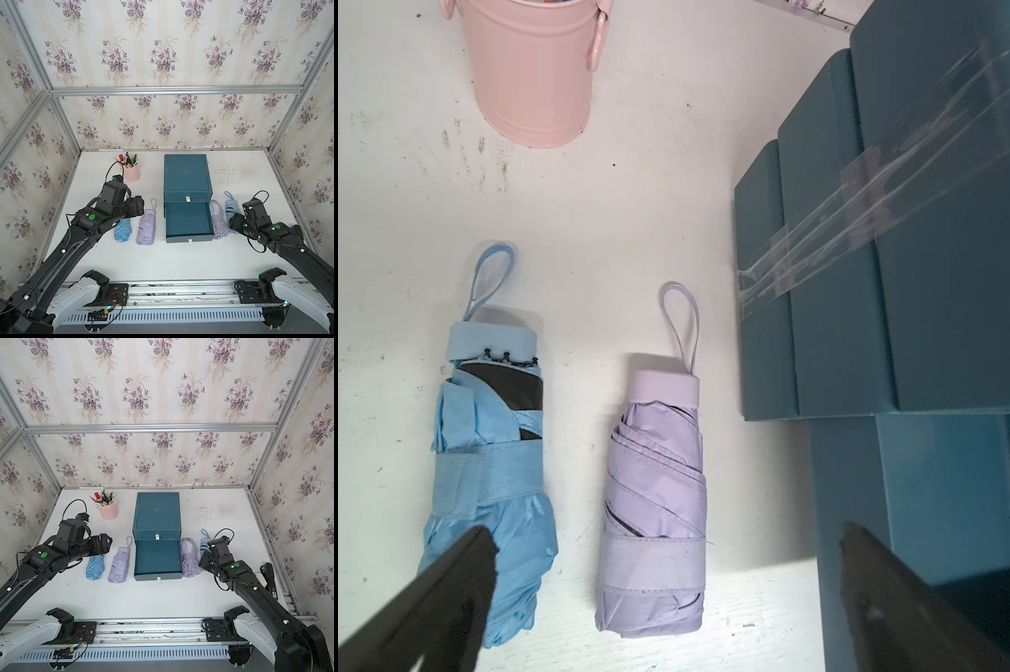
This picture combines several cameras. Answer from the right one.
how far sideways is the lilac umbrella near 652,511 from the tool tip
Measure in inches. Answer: Looks like 0.6 inches to the left.
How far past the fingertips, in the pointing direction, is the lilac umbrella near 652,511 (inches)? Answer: That'd be 4.3 inches.
